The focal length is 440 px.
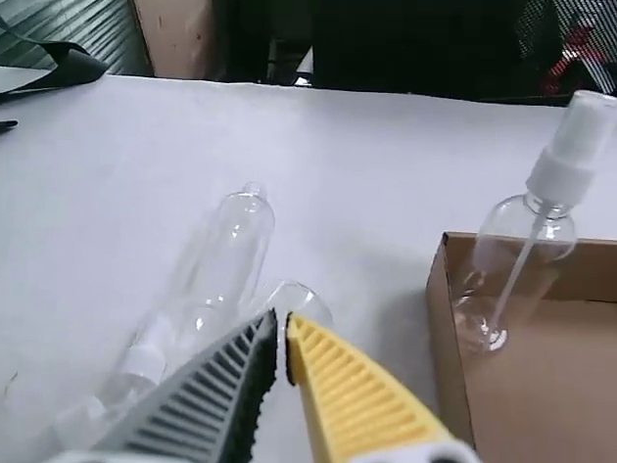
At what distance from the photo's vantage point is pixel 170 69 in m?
1.04

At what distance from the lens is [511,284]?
0.704ft

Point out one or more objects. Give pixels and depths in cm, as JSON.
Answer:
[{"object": "bench", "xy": [385, 155], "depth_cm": 38.8}]

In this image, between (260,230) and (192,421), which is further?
(260,230)

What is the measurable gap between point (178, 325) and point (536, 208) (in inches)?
7.94

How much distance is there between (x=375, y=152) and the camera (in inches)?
15.40

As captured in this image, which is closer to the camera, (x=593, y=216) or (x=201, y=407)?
(x=201, y=407)

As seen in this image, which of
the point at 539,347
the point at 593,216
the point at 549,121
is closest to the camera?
the point at 539,347

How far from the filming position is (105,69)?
1.547 feet

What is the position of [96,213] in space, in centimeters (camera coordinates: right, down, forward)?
(-15.7, -1.3, 33.0)

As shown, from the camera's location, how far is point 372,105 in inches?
17.48

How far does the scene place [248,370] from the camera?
3.97 inches

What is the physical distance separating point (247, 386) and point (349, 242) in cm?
22.3

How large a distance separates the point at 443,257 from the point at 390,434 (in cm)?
16.8

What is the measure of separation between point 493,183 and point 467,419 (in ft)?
0.75

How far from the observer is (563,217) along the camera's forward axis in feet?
0.62

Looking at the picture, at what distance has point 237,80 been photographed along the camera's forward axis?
1.58 metres

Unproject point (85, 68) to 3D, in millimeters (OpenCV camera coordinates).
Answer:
(-226, -166, 452)
